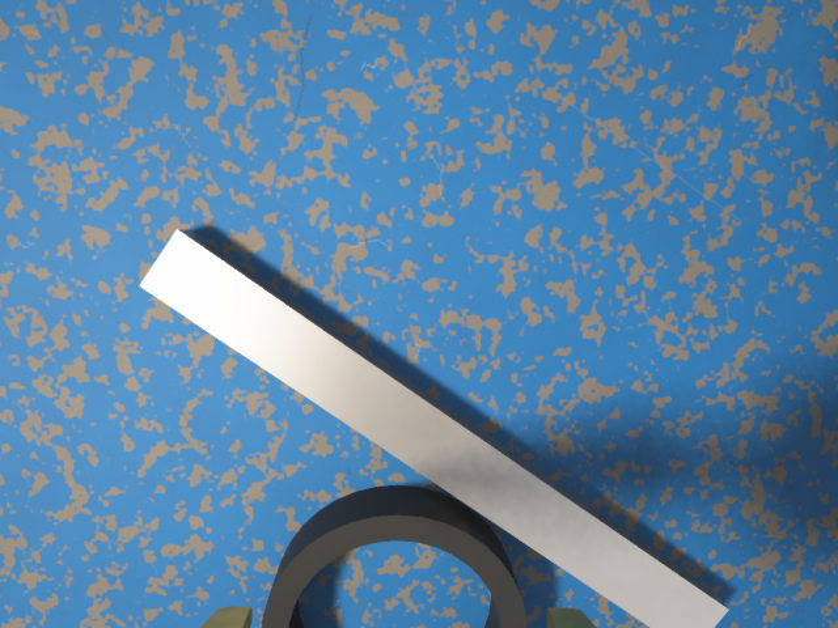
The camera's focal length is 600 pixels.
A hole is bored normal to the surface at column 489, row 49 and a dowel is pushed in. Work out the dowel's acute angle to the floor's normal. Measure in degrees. About 0 deg
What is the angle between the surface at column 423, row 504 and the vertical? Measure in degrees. About 0 deg
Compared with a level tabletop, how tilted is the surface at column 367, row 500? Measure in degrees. About 90 deg
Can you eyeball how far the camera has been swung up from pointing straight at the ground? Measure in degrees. About 9 deg
